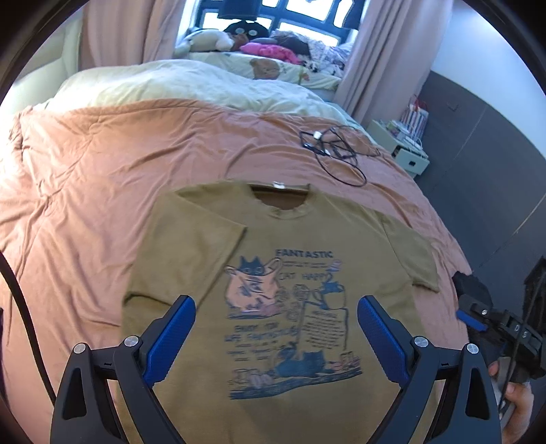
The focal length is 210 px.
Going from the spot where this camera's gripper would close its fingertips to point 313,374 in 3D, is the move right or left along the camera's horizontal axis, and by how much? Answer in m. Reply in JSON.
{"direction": "right", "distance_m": 0.056}

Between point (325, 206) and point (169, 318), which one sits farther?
point (325, 206)

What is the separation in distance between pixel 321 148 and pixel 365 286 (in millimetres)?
473

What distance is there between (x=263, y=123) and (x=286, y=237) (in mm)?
467

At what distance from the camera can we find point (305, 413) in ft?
0.676

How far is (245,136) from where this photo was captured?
1.919 feet

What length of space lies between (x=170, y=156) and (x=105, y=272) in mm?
340

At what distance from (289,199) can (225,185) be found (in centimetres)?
14.4

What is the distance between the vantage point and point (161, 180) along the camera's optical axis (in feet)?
1.366

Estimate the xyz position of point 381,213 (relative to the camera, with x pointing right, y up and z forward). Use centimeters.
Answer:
(28.2, 6.2, 50.1)

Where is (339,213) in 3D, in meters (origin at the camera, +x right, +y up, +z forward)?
(0.151, 0.054, 0.467)

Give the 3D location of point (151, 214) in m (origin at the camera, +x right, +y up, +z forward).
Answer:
(-0.233, 0.042, 0.351)

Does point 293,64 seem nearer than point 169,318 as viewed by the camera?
No

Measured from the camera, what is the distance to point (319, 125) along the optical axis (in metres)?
0.705

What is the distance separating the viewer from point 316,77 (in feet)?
3.655

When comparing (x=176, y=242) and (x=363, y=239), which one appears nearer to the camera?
(x=176, y=242)

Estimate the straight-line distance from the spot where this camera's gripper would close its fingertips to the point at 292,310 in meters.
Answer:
0.190

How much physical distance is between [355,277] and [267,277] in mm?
168

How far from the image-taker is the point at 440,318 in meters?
0.351

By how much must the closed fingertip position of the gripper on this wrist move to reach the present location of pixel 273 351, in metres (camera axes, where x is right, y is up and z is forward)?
(0.000, -0.125, 0.131)

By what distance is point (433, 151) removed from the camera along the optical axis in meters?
1.212

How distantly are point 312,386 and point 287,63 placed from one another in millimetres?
1554

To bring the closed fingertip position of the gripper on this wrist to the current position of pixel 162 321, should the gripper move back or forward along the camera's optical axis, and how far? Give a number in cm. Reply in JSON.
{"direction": "back", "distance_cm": 4.8}

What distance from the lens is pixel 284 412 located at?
207mm

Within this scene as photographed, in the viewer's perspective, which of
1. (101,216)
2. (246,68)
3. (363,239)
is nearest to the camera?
(101,216)

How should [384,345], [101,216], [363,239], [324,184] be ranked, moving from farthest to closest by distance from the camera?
[324,184], [363,239], [101,216], [384,345]

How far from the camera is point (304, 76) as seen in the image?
1.096 m
